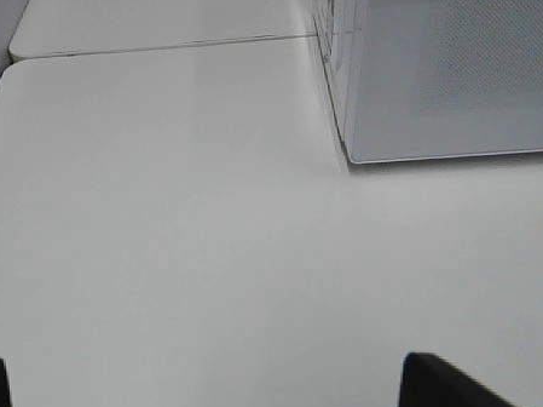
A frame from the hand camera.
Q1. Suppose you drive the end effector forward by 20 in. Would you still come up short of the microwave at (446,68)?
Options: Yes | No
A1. No

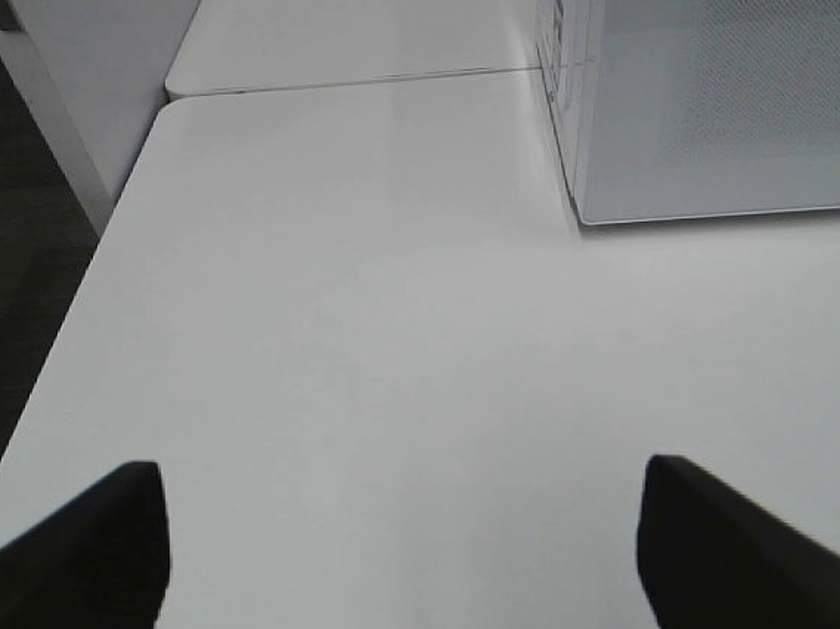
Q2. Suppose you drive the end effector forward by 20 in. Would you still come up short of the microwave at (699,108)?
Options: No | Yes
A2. No

